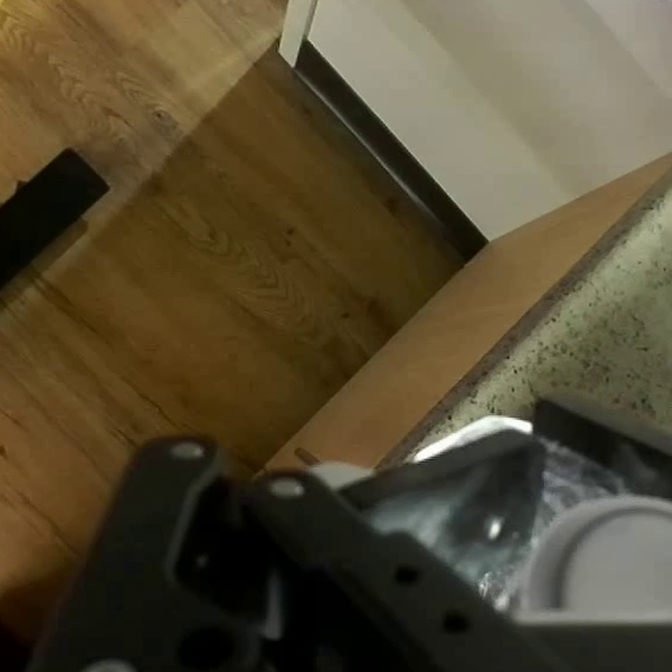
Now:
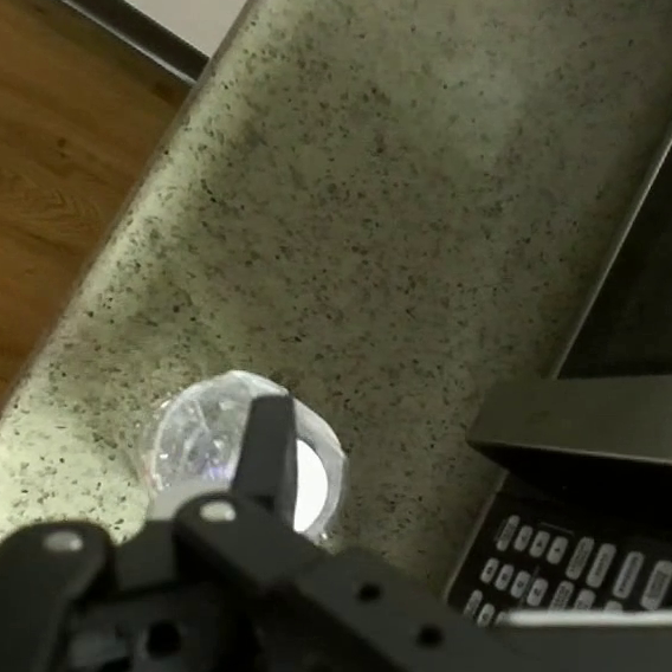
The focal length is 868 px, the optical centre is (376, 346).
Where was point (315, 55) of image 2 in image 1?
[600, 356]
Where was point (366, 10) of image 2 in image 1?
[656, 324]
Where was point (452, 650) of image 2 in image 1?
on the gripper
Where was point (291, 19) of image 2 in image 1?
[588, 321]
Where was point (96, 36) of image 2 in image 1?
[348, 142]
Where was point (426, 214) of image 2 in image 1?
hidden
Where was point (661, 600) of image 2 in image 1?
out of view
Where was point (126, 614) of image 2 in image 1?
on the gripper
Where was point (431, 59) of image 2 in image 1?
out of view
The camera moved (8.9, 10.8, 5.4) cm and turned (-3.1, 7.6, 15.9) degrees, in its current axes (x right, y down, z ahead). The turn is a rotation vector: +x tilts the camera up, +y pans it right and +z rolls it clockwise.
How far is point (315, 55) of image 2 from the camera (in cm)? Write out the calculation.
Match in image 1: (600, 356)
Lens distortion: small
Corrected for the turn = (600, 356) rotated by (3.1, -7.6, -15.9) degrees = (470, 265)
Disparity in y = 265 − 55 = 210 px
Pixels from centre = 265 − 346 = -81 px
Depth = (focal length × move down − pixels from centre × move ahead) ÷ disparity = (868 × 10.8 − (-81) × 5.4) ÷ 210 = (9374.4 − (-437.4)) ÷ 210 = 9811.8 ÷ 210 = 46.7 cm
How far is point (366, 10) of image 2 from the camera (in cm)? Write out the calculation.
Match in image 1: (656, 324)
Lens distortion: small
Corrected for the turn = (656, 324) rotated by (3.1, -7.6, -15.9) degrees = (513, 221)
Disparity in y = 221 − 10 = 211 px
Pixels from centre = 221 − 346 = -125 px
Depth = (focal length × move down − pixels from centre × move ahead) ÷ disparity = (868 × 10.8 − (-125) × 5.4) ÷ 211 = (9374.4 − (-675)) ÷ 211 = 10049.4 ÷ 211 = 47.6 cm
